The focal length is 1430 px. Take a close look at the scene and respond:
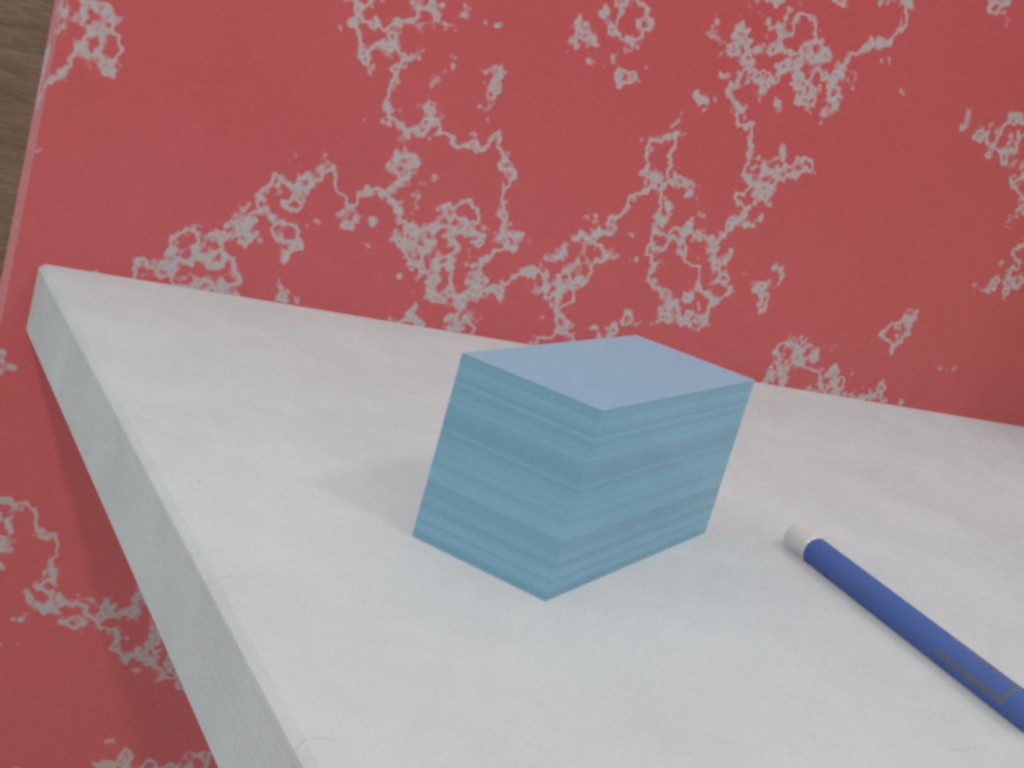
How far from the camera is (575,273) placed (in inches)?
26.57

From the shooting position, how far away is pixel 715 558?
443 millimetres

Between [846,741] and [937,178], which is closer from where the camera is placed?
[846,741]

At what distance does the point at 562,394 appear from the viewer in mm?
363

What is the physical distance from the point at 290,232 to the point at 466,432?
10.12 inches

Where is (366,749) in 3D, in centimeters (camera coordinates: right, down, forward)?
(-2.8, 7.0, 27.3)

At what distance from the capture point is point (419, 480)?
1.435ft

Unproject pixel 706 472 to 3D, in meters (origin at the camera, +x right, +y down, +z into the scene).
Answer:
(0.061, 0.028, 0.445)

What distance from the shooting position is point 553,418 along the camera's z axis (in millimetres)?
365

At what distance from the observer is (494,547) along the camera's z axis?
376 millimetres

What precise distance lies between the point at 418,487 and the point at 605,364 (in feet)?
0.23

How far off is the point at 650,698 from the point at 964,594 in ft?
0.63

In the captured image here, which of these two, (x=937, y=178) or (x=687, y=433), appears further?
(x=937, y=178)

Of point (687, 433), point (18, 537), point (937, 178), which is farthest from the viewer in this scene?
point (937, 178)

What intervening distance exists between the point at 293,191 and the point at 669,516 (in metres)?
0.25

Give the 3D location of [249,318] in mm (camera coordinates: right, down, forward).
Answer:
(-106, -26, 576)

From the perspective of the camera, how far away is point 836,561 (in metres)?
0.45

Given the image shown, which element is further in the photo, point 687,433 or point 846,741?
point 687,433

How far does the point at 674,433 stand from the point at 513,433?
5.9cm

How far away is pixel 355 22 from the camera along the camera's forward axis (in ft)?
1.94

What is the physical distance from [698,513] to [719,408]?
39mm

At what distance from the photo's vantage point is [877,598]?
1.401ft

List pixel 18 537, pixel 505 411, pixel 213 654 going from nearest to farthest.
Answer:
pixel 213 654 → pixel 505 411 → pixel 18 537
